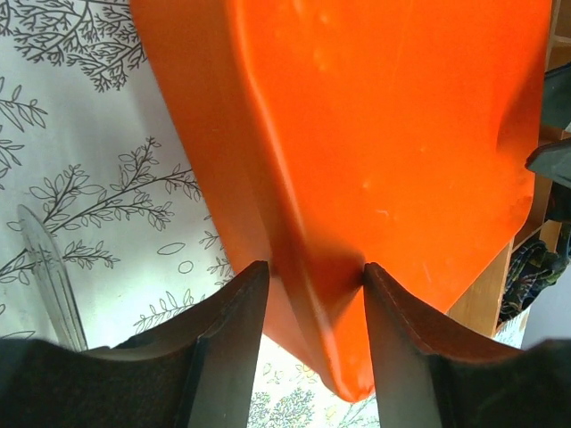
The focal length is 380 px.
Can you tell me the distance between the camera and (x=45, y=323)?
0.14 meters

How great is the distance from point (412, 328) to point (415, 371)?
14mm

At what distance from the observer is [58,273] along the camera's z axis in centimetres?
13.4

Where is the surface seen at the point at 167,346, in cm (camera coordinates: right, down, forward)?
(-2.1, 2.4, 7.1)

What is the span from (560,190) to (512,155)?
0.20 metres

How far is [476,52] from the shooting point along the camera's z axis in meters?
0.15

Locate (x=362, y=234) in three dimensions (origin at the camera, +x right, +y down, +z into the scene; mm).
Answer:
(28, 7, 135)

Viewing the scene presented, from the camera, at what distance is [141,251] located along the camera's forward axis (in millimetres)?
150

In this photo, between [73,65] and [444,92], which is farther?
[444,92]

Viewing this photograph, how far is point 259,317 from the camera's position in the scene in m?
0.13

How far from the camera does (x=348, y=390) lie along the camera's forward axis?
15.3cm

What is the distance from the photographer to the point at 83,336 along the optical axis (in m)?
0.14

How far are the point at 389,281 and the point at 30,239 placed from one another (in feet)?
0.37

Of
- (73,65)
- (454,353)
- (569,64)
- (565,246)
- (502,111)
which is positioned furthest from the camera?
(565,246)

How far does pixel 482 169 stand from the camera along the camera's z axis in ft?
0.59

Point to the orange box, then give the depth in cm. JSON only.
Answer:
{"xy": [369, 134], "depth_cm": 12.6}

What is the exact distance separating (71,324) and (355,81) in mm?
127

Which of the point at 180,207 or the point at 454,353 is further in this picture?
the point at 180,207
